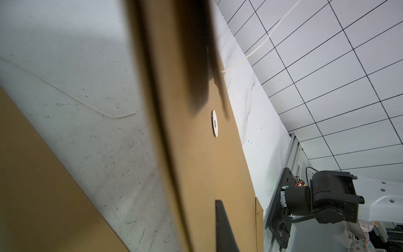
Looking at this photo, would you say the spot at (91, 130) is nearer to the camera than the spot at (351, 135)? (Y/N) Y
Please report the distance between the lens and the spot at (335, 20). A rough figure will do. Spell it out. Forty centimetres
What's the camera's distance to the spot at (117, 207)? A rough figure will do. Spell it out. Sixteen centimetres
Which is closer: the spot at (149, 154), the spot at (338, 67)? The spot at (149, 154)
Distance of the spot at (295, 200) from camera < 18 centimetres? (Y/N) N
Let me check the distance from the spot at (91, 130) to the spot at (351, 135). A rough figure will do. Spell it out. Seventy centimetres
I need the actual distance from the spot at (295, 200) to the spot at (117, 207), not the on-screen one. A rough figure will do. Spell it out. Thirty-seven centimetres
